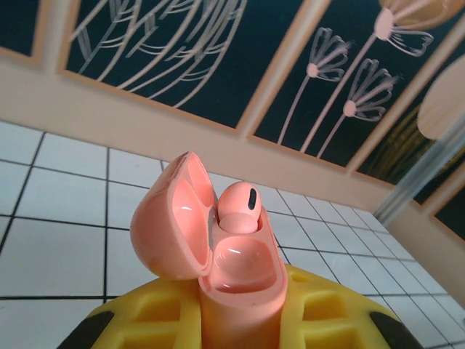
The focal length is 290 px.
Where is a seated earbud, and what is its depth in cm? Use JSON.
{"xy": [240, 203], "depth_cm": 9.4}
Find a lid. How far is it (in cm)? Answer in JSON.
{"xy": [171, 225], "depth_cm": 6.2}
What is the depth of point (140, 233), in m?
0.064
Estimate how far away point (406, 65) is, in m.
0.620
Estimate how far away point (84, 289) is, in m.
0.292
